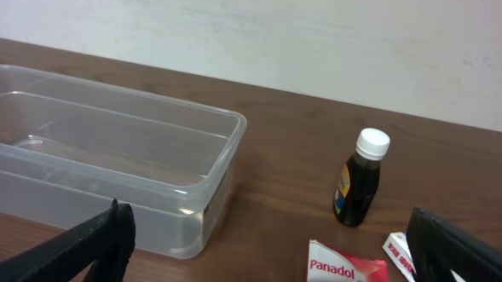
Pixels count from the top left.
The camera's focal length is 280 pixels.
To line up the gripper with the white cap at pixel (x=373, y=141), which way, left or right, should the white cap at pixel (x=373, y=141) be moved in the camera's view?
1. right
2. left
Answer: 2
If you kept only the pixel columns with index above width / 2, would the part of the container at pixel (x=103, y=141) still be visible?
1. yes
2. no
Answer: 2
